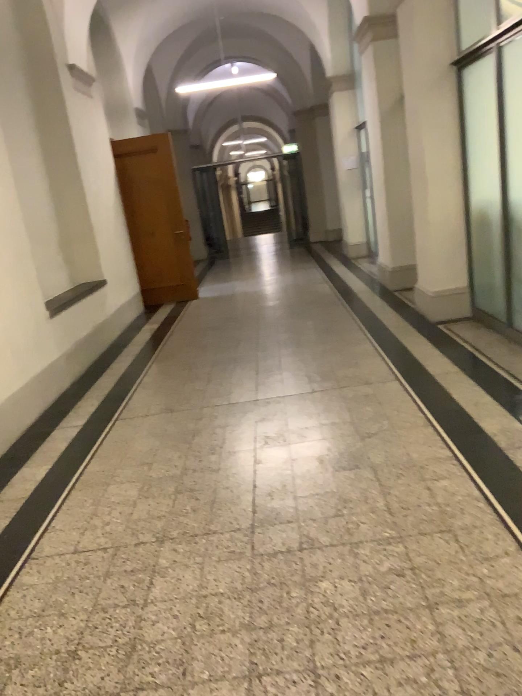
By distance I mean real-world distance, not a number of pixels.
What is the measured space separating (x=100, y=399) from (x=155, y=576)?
2.53m

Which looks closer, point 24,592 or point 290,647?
point 290,647

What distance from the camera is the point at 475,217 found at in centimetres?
489

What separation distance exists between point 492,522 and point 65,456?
2.50 m

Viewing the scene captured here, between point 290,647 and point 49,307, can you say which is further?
point 49,307

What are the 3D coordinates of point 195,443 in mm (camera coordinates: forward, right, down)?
(3525, -402, 589)

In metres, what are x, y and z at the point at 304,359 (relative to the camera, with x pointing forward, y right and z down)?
(4.84, 0.35, 0.11)

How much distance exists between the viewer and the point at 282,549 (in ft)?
7.73

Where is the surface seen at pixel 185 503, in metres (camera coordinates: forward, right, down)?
(2.83, -0.38, 0.77)

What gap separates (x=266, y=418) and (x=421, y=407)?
0.97 m

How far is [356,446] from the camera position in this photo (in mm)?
3174

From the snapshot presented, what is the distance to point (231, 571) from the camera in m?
2.27

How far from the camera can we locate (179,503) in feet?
9.32

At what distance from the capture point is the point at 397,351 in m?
4.72

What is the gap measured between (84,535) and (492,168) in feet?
12.5

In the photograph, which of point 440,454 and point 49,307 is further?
point 49,307

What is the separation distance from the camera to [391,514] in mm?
2490

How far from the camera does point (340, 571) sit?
2176mm

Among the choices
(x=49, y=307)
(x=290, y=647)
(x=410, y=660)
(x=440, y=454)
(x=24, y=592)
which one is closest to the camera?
(x=410, y=660)

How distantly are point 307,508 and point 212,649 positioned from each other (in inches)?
34.0

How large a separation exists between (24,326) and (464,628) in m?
3.70

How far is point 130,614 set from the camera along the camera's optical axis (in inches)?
83.1

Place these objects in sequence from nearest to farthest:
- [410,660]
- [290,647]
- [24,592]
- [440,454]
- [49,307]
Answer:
[410,660] → [290,647] → [24,592] → [440,454] → [49,307]
